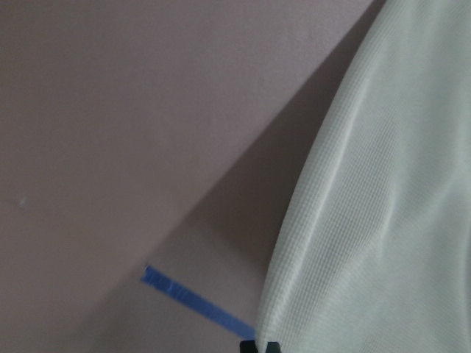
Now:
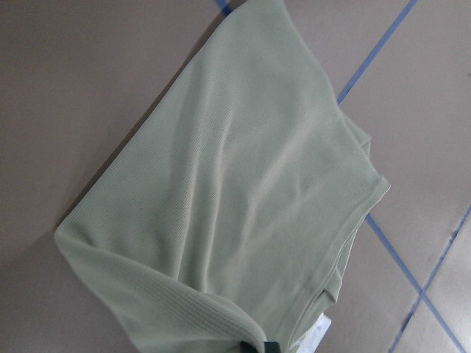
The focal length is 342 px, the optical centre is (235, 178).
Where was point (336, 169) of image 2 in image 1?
out of view
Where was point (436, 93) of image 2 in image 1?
out of view
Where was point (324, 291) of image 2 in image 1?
out of view
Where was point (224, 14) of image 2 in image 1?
out of view
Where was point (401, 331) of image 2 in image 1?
out of view
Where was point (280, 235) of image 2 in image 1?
out of view
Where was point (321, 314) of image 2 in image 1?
out of view
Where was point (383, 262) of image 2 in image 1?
out of view
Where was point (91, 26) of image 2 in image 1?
out of view
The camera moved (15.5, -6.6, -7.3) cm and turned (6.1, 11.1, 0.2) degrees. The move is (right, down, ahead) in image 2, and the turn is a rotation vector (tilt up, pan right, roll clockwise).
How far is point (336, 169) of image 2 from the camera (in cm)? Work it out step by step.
In image 1: out of view, so can't triangulate
Estimated depth ≈ 45.1 cm
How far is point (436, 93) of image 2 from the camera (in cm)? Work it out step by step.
In image 1: out of view, so can't triangulate
Estimated depth ≈ 55.1 cm
